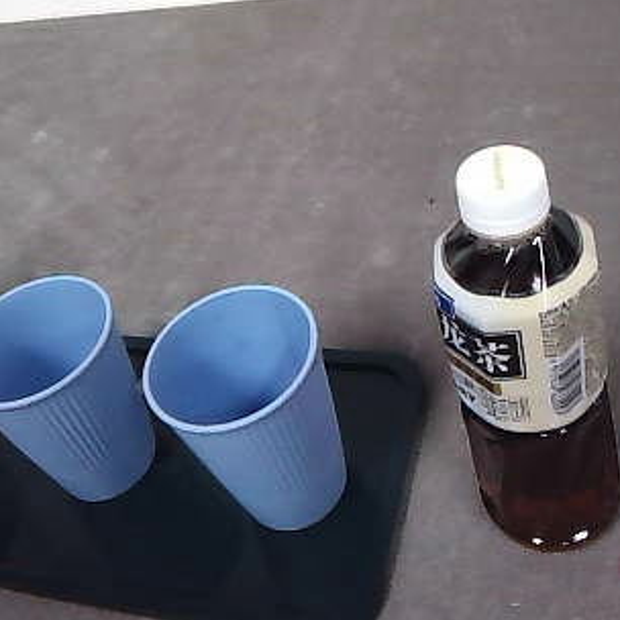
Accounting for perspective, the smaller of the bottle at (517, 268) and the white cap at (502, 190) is the white cap.
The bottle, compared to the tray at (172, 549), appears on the right side in the image.
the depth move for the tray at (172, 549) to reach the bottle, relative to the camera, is closer
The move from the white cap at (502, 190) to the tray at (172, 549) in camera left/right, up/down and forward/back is 135mm to the left, 180mm down and 162mm forward.
